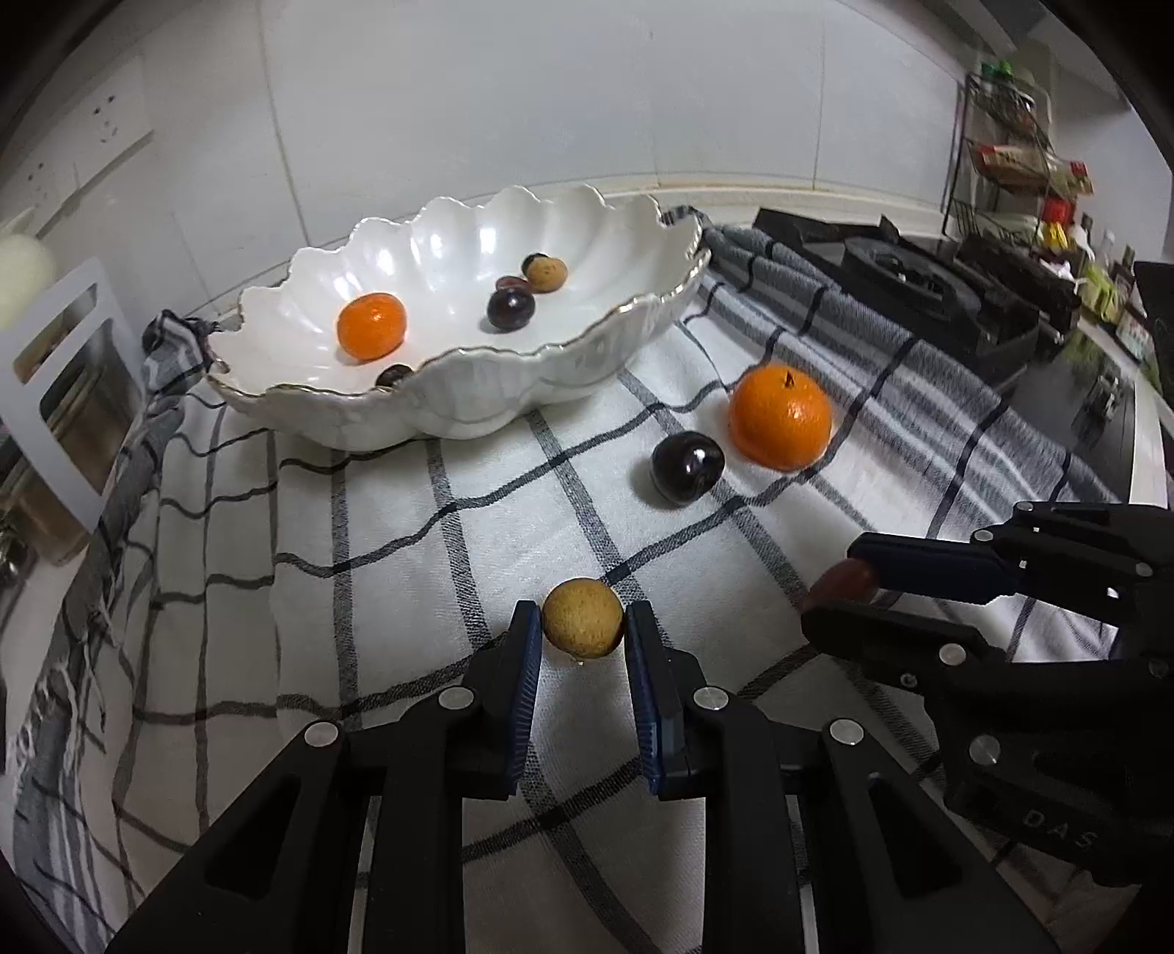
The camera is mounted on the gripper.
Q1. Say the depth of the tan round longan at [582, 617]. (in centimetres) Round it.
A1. Approximately 11 cm.

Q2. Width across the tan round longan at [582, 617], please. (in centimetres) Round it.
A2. Around 2 cm, I'd say.

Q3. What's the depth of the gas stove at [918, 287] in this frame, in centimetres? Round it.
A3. Depth: 22 cm.

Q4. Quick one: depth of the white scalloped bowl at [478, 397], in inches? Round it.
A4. Maybe 6 in.

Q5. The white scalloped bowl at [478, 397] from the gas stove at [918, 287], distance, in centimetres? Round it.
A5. Roughly 30 cm.

